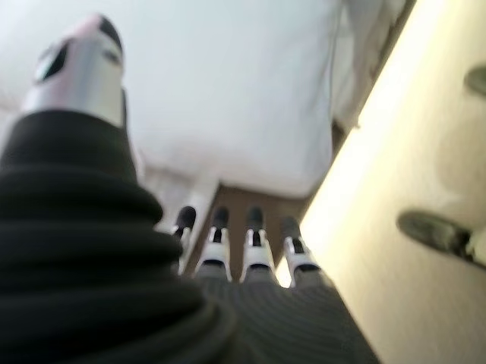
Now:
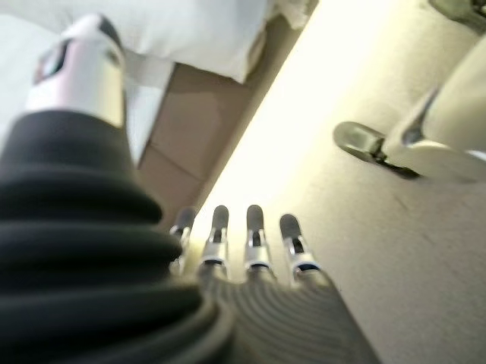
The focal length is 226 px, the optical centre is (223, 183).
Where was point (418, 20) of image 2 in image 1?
[476, 114]
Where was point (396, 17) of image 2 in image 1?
[451, 113]
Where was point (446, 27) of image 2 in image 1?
out of view
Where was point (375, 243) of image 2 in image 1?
out of view
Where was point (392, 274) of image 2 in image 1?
out of view
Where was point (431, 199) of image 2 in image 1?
out of view
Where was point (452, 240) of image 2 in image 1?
out of view
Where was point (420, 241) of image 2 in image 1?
out of view
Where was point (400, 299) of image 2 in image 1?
out of view
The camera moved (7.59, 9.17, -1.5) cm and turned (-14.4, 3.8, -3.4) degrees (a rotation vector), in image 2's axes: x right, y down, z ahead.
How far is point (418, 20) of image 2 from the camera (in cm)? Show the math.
Match in image 1: (476, 114)
Lens distortion: too large to triangulate
Estimated depth: about 36.4 cm
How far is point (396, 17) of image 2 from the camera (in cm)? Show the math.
Match in image 1: (451, 113)
Lens distortion: small
Corrected for the turn = (451, 113) rotated by (14.4, -3.8, 3.4) degrees = (450, 66)
Disparity in x = 450 - 396 = 54 px
Pixels from centre = 450 - 223 = 227 px
Depth = (focal length * move right - pixels from centre * move ahead) / disparity = (226 * 7.59 - 227 * (-1.5)) / 54 = (1715.34 - (-340.5)) / 54 = 2055.84 / 54 = 38.1 cm
